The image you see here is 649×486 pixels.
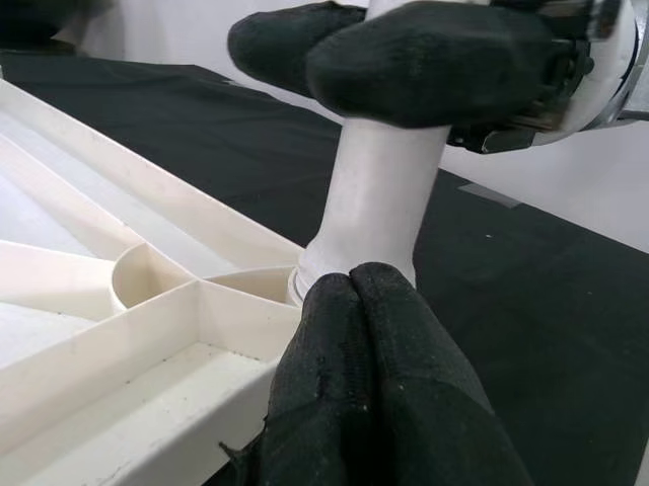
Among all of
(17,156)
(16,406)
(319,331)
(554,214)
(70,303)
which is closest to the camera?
(319,331)

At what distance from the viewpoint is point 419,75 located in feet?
0.289

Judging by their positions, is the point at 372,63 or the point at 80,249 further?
the point at 80,249

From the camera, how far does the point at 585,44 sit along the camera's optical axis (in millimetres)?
113

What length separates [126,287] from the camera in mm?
156

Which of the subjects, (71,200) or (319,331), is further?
(71,200)

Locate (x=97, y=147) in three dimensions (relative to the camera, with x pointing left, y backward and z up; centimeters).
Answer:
(15.5, -27.7, 6.8)

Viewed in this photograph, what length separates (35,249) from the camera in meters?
0.158

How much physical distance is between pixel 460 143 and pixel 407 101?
6.0 cm

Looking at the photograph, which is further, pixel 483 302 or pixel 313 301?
pixel 483 302

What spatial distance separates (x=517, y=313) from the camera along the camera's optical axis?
0.914 ft

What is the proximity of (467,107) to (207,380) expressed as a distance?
0.122m

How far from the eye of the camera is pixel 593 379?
234mm

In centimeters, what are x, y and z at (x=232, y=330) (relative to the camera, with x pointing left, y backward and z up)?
(3.5, -15.4, -3.1)

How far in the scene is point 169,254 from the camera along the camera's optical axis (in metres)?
0.206

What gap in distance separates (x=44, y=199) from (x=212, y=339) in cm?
15.8

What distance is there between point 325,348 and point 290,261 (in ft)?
0.394

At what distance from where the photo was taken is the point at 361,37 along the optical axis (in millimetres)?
87

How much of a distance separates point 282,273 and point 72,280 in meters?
0.082

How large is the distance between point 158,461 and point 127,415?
38 millimetres

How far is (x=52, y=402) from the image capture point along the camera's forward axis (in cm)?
12.1

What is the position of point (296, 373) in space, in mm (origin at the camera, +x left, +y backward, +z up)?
(5, -63, -19)

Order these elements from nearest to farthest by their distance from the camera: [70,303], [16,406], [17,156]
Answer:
[16,406]
[70,303]
[17,156]
